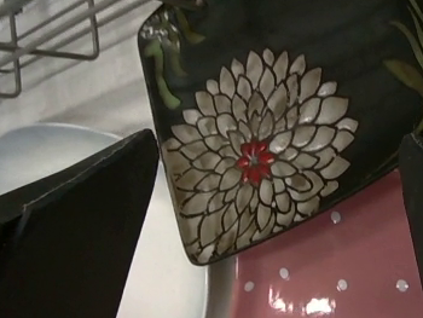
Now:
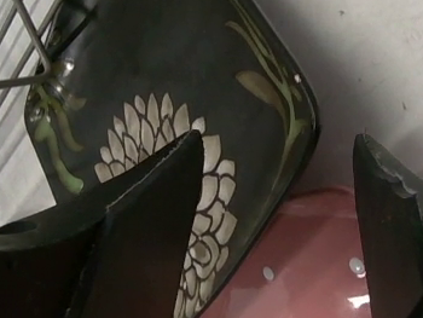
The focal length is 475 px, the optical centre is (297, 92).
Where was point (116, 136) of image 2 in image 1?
[231, 74]
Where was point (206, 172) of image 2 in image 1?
[323, 123]
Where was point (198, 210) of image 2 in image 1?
[305, 151]
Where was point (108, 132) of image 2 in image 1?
[221, 69]
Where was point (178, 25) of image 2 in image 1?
[335, 9]
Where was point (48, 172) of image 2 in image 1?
[149, 83]
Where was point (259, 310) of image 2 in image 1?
[312, 245]
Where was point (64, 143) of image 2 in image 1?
[170, 65]
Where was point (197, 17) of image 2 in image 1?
[359, 8]
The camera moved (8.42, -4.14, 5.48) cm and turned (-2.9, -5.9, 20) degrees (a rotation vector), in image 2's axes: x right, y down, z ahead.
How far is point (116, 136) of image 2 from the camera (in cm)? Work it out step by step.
Match in image 1: (231, 74)
Lens distortion: small
Without the rotation = (231, 74) rotated by (2.9, 5.9, -20) degrees = (273, 66)
Disparity in x = 273 − 116 = 157 px
Pixels from centre = 273 − 297 = -24 px
Depth = (focal length × move right − pixels from centre × move ahead) ÷ disparity = (475 × 8.42 − (-24) × 5.48) ÷ 157 = (3999.5 − (-131.52)) ÷ 157 = 4131.02 ÷ 157 = 26.3 cm
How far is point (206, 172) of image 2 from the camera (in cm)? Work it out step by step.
Match in image 1: (323, 123)
Lens distortion: small
Without the rotation = (323, 123) rotated by (2.9, 5.9, -20) degrees = (376, 80)
Disparity in x = 376 − 206 = 170 px
Pixels from centre = 376 − 297 = 79 px
Depth = (focal length × move right − pixels from centre × move ahead) ÷ disparity = (475 × 8.42 − 79 × 5.48) ÷ 170 = (3999.5 − 432.92) ÷ 170 = 3566.58 ÷ 170 = 21.0 cm
